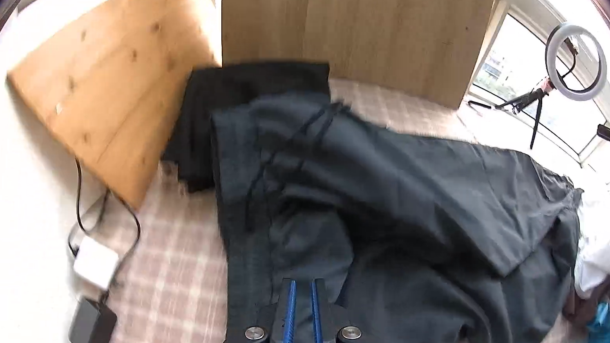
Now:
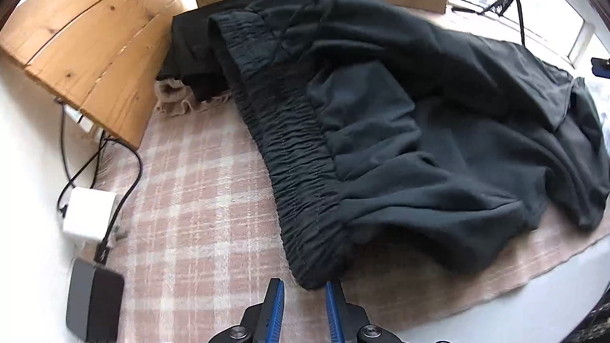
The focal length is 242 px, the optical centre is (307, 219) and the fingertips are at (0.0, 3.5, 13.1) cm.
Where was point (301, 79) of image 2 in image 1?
[268, 217]
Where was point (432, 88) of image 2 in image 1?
[383, 236]
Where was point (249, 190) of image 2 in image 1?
[213, 289]
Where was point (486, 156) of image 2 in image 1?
[409, 304]
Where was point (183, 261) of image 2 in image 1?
[161, 324]
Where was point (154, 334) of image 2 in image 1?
out of view
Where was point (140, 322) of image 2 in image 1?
out of view
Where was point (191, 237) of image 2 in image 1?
[169, 309]
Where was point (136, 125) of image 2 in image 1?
[139, 190]
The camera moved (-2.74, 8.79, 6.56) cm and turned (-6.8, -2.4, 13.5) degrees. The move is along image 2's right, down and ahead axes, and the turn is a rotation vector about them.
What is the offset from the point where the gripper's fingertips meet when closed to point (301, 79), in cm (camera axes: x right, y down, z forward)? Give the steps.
Match in image 1: (268, 217)
Lens distortion: too large to triangulate
Depth ≈ 15.7 cm
Right of the camera ≈ -0.4 cm
Down from the camera ≈ -10.4 cm
Offset = (right, down, depth) − fingertips = (-0.4, -10.4, 15.7) − (0.0, 3.5, 13.1) = (-0.4, -13.9, 2.6) cm
Between the fingers? no
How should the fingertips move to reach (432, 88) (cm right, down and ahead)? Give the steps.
Match in image 1: (383, 236)
Lens distortion: too large to triangulate
Depth ≈ 16.5 cm
Right of the camera ≈ 10.8 cm
Down from the camera ≈ -11.3 cm
Offset = (right, down, depth) − fingertips = (10.8, -11.3, 16.5) − (0.0, 3.5, 13.1) = (10.8, -14.8, 3.4) cm
Between the fingers? no
